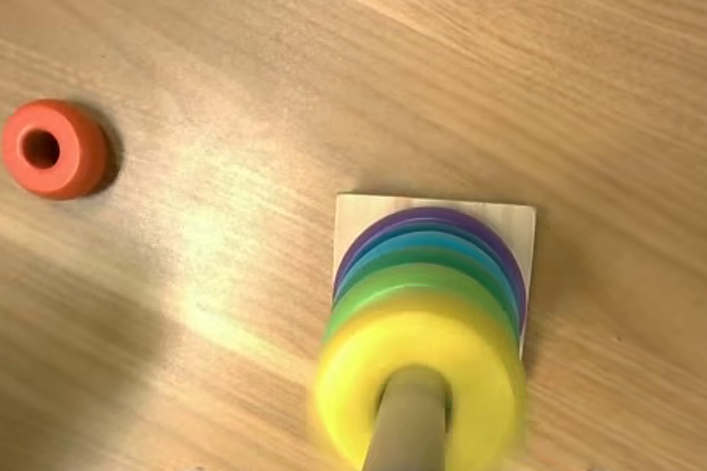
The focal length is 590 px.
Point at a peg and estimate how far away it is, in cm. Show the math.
Position in the image: (409, 456)
Edges: (368, 454), (445, 457)
Span in pixels = √((445 - 368)² + (457 - 454)²) = 77 px
Actual span ≈ 1.4 cm
Distance from the camera = focal length · actual span / span in pixels = 590 · 1.4 / 77 = 10.7 cm
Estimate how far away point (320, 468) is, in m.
0.29
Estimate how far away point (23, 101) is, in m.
0.27
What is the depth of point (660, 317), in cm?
26.6
